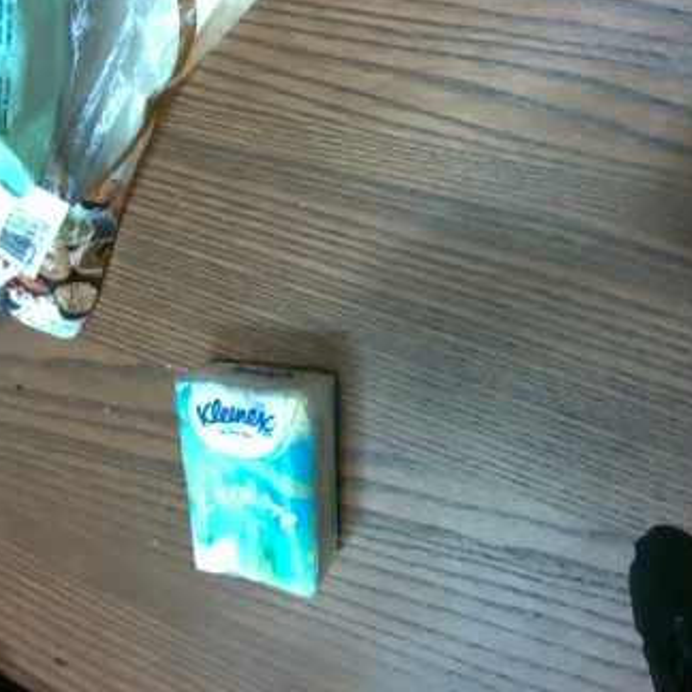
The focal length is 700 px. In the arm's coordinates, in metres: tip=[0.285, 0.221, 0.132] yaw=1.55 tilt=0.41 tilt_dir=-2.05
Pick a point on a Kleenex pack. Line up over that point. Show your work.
Kleenex pack: pixel (255, 481)
Where the gripper would land: (465, 313)
Error right in the image ≈ -0.063 m
Error up in the image ≈ -0.059 m
Image right, in the arm's axes = (cos(yaw), sin(yaw)) = (cos(1.55), sin(1.55)) = (0.021, 1.000)
Image up, in the arm's axes = (-sin(yaw), cos(yaw)) = (-1.000, 0.021)
Move = error right × image right + error up × image up = -0.063 × (0.021, 1.000) + (-0.059) × (-1.000, 0.021) = (0.058, -0.064) m
New position = tip + move = (0.285, 0.221) + (0.058, -0.064) = (0.343, 0.157) m
Length of the move = √(0.058² + (-0.064)²) = 0.086 m
Lined up already (within 0.02 m)? 0.086 ≥ 0.02, so no
